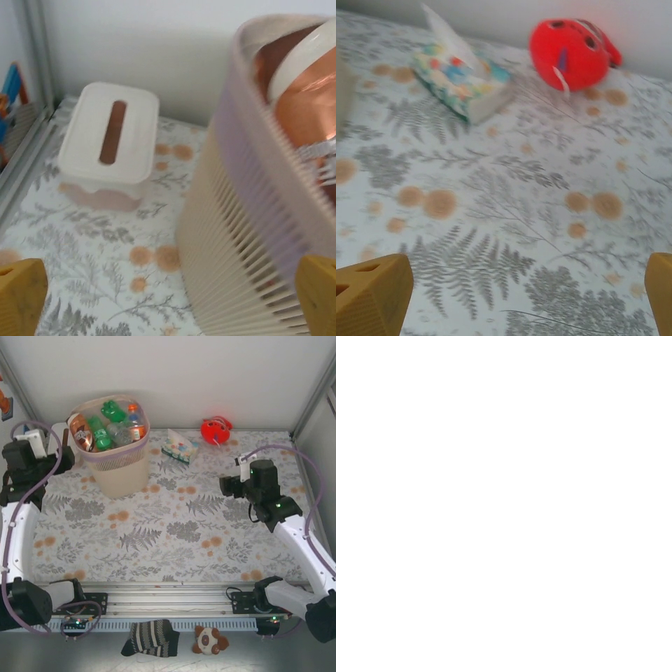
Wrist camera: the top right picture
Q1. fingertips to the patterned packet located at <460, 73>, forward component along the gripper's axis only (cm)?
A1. 33.4 cm

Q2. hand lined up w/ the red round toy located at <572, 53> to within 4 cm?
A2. No

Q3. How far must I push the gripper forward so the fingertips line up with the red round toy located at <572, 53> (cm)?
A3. 34.5 cm

